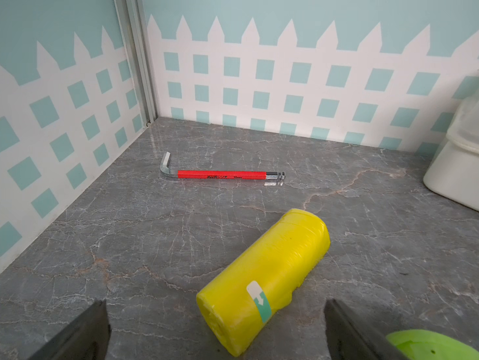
What's the depth of the smooth yellow roll in this frame?
Answer:
161 millimetres
By how much, and which way, is the smooth yellow roll off to the side of the gripper?
Answer:
right by 28 millimetres
